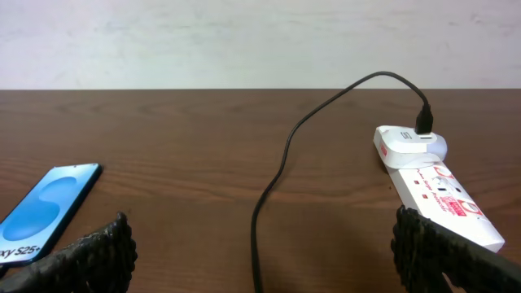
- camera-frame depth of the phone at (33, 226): 29.3cm
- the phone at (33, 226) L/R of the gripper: left
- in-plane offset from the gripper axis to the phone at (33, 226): left by 25.2cm; down by 13.3cm
